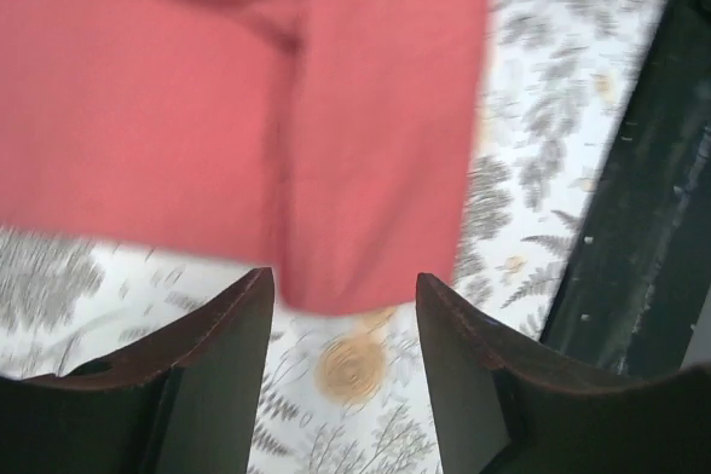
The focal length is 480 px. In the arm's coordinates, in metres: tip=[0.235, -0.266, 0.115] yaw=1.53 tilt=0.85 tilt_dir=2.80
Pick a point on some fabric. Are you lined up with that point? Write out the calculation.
Fabric: at (248, 96)
Spot straight below the gripper: (290, 250)
Offset right in the picture ≈ -0.017 m
Offset up in the picture ≈ 0.074 m
Picture right, in the arm's axes = (cos(yaw), sin(yaw)) = (cos(1.53), sin(1.53)) = (0.041, 0.999)
Picture up, in the arm's axes = (-sin(yaw), cos(yaw)) = (-0.999, 0.041)
Move = offset right · picture right + offset up · picture up = -0.017 · (0.041, 0.999) + 0.074 · (-0.999, 0.041) = (-0.075, -0.014) m
New position = tip + move = (0.235, -0.266) + (-0.075, -0.014) = (0.160, -0.280) m
Distance to move = √((-0.075)² + (-0.014)²) = 0.076 m
Lined up (within 0.02 m)? 0.076 ≥ 0.02, so no
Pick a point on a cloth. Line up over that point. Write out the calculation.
Cloth: at (570, 38)
Spot straight below the gripper: (290, 250)
Offset right in the picture ≈ 0.178 m
Offset up in the picture ≈ 0.122 m
Picture right, in the arm's axes = (cos(yaw), sin(yaw)) = (cos(1.53), sin(1.53)) = (0.041, 0.999)
Picture up, in the arm's axes = (-sin(yaw), cos(yaw)) = (-0.999, 0.041)
Move = offset right · picture right + offset up · picture up = 0.178 · (0.041, 0.999) + 0.122 · (-0.999, 0.041) = (-0.115, 0.183) m
New position = tip + move = (0.235, -0.266) + (-0.115, 0.183) = (0.120, -0.083) m
Distance to move = √((-0.115)² + 0.183²) = 0.216 m
Already lined up (within 0.02 m)? 0.216 ≥ 0.02, so no
